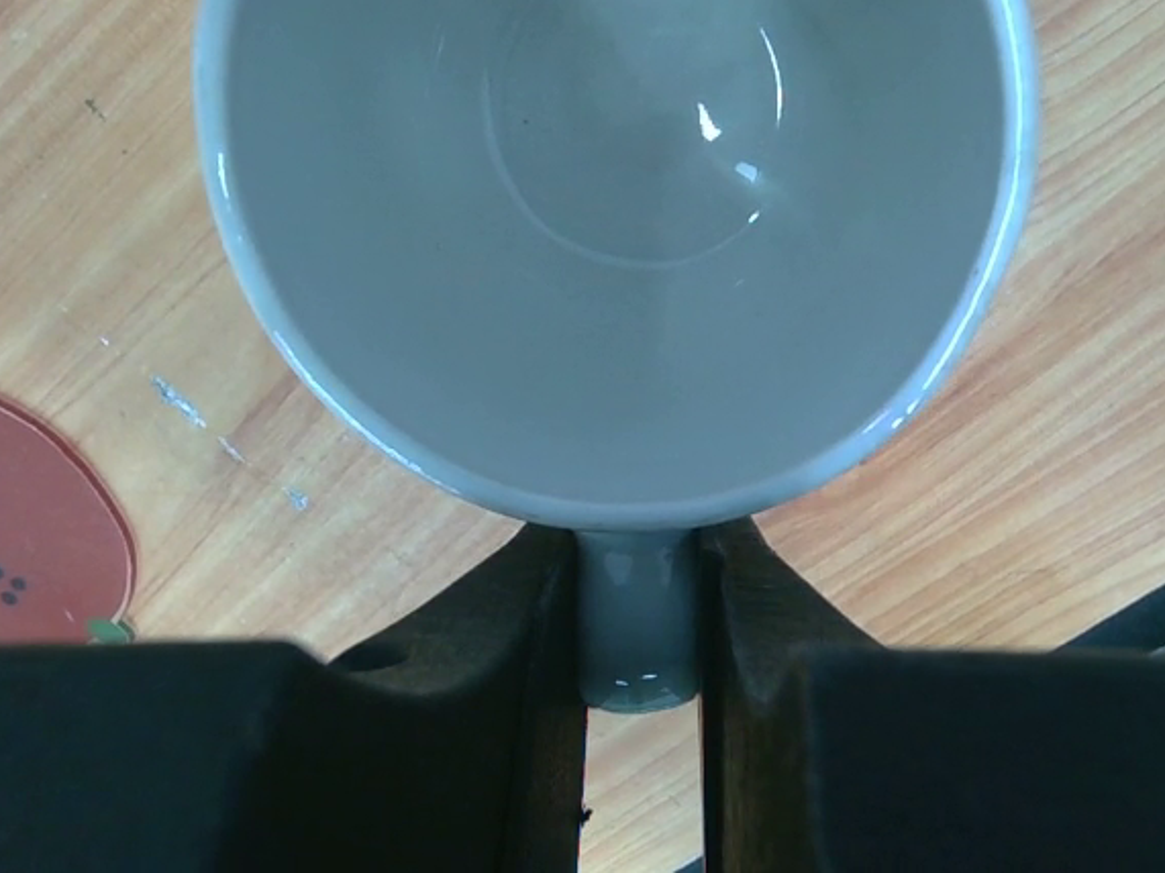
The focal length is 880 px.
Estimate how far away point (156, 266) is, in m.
0.178
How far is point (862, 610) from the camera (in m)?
0.210
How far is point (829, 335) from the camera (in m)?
0.115
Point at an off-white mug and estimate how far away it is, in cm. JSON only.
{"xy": [615, 129], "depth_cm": 16.2}
